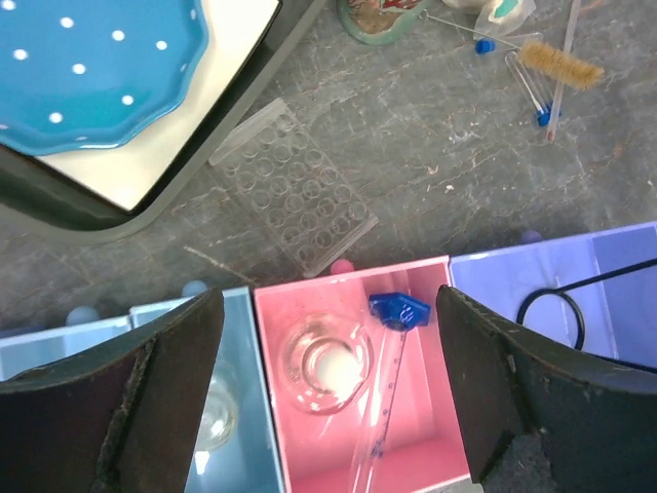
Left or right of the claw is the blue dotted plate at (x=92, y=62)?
I'm going with left.
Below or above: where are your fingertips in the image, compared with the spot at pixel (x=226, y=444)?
The fingertips appear above the spot at pixel (x=226, y=444) in the image.
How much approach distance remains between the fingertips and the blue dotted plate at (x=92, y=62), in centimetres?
It's 20.1 centimetres.
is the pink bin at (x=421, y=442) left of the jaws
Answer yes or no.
no
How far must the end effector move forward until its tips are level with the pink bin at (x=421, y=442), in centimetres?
Something like 1.5 centimetres.
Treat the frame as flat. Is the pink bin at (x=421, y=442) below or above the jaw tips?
In the frame, the pink bin at (x=421, y=442) is below the jaw tips.
